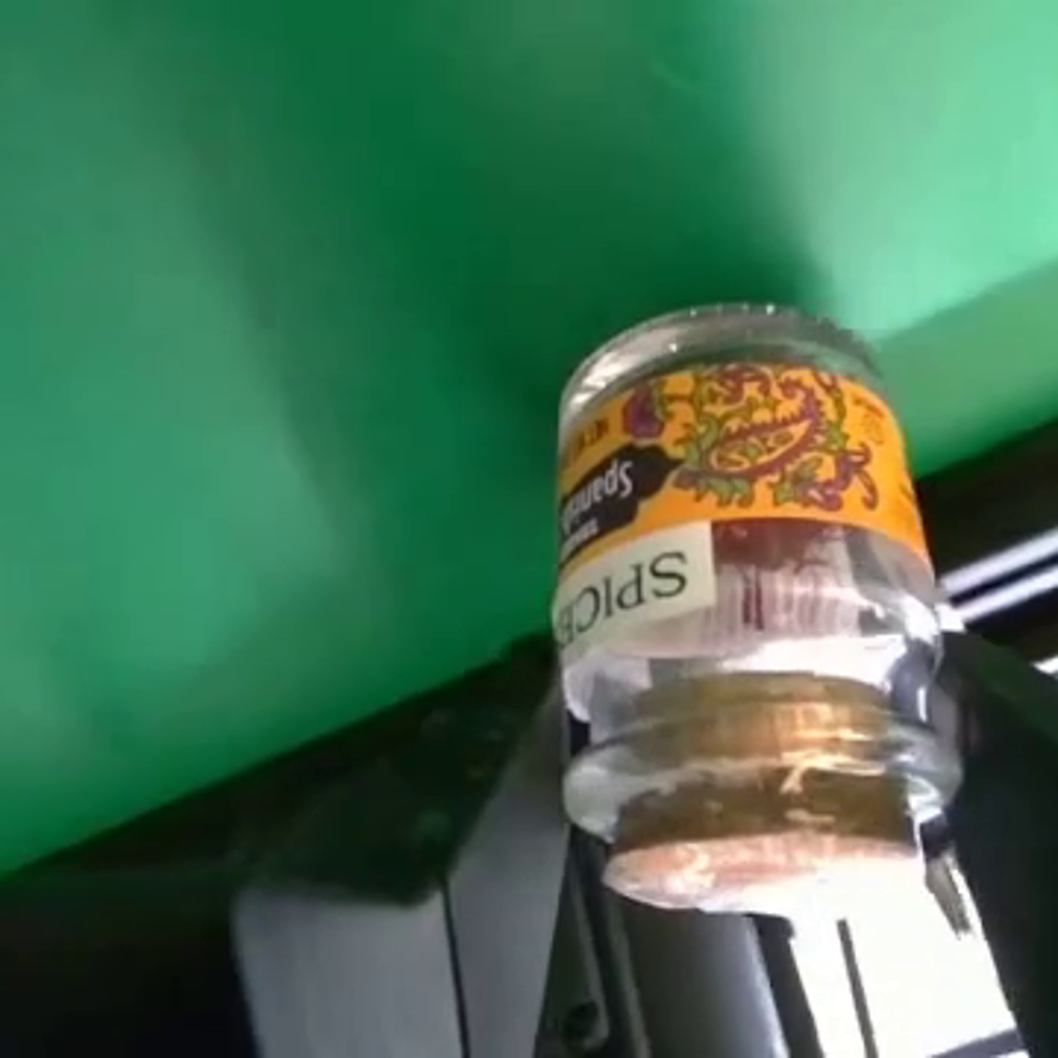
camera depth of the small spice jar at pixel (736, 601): 9.0 centimeters
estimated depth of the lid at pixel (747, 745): 8.5 centimeters
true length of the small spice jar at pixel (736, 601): 6.5 centimeters
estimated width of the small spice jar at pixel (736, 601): 4.0 centimeters
